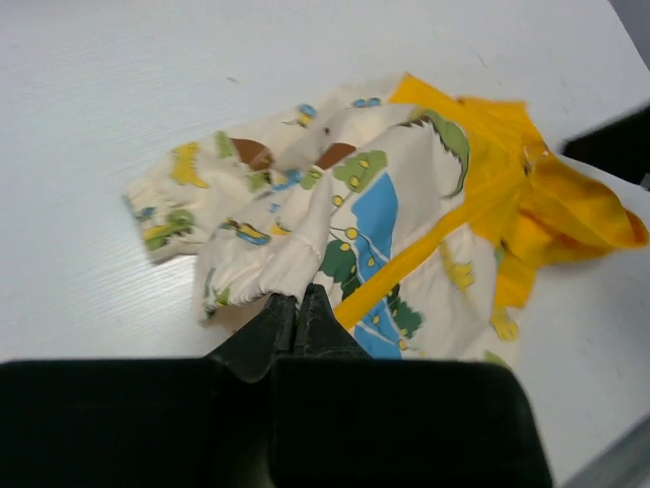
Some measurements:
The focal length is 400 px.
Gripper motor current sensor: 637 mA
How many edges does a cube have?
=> A cube has twelve edges.
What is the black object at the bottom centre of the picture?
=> It is the gripper of the robot or hand-held device that carries the camera.
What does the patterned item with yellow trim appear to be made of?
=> It appears to be made of soft woven fabric.
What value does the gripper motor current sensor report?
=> The gripper motor current sensor reports 637 mA.
Can you tell how far the printed cream fabric seen at (305,234) is from the camera? [mm]
=> 151 mm
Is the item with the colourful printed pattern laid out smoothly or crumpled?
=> Crumpled and bunched up
